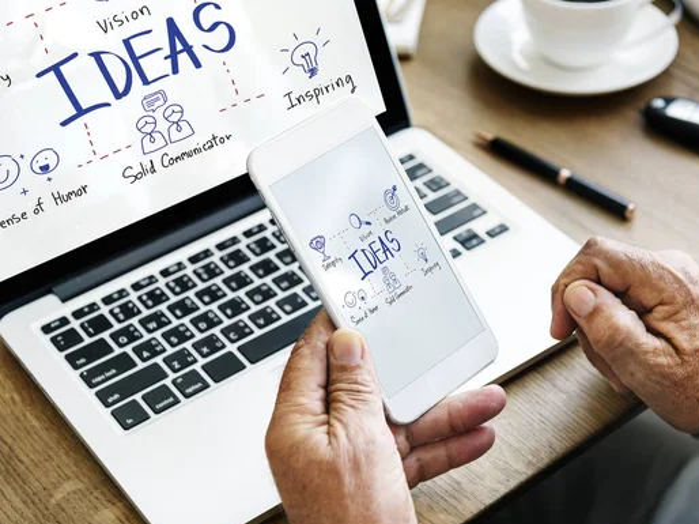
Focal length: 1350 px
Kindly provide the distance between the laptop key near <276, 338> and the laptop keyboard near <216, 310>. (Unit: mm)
~39 millimetres
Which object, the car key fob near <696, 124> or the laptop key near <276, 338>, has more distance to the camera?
the car key fob
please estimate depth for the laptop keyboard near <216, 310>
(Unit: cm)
~76.3 centimetres
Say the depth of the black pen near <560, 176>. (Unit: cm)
~86.1 centimetres
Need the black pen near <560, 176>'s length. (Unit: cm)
~11.2 centimetres
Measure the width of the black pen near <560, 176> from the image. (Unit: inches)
~0.4 inches
